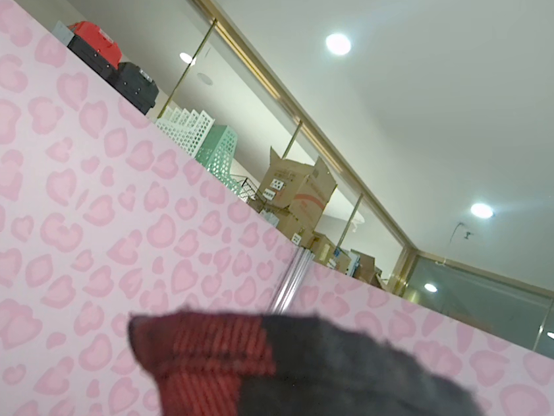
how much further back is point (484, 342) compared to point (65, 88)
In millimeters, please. 227 mm
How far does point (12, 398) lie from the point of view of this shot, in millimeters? 756 mm
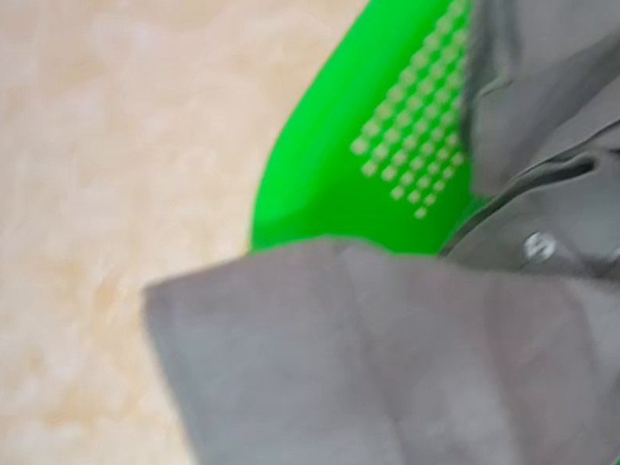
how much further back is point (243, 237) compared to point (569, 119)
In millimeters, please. 116 mm
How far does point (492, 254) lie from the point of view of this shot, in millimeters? 211 mm
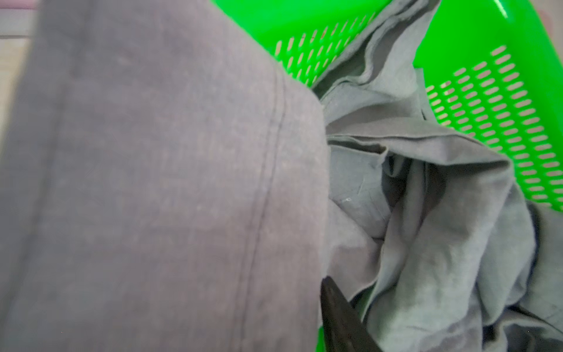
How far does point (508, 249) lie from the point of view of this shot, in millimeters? 137 mm
